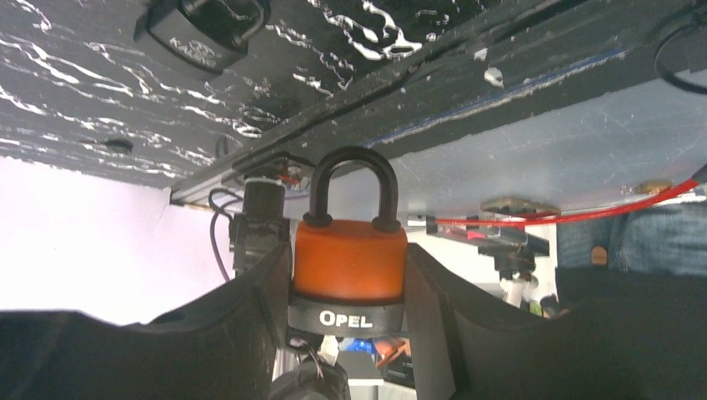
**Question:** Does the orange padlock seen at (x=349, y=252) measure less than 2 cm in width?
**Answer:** no

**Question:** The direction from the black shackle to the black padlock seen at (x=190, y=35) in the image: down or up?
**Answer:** up

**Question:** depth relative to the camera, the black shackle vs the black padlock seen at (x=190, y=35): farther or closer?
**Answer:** closer

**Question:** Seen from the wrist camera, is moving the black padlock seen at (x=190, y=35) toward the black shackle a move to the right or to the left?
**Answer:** right

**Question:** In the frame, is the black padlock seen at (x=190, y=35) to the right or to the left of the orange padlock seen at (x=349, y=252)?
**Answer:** left

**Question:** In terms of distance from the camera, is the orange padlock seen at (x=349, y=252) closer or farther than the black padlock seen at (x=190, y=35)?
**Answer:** closer

